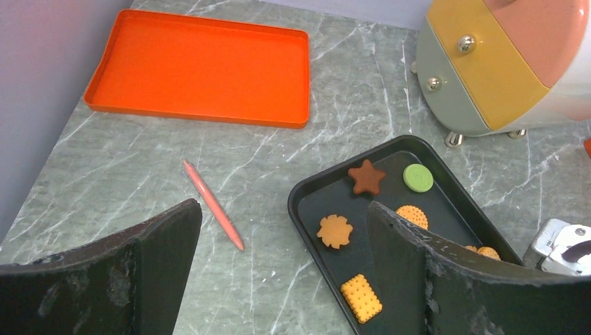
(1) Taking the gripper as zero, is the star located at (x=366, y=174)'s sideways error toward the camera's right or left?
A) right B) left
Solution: A
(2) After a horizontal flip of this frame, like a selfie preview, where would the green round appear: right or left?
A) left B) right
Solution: A
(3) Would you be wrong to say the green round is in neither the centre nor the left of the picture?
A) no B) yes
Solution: A
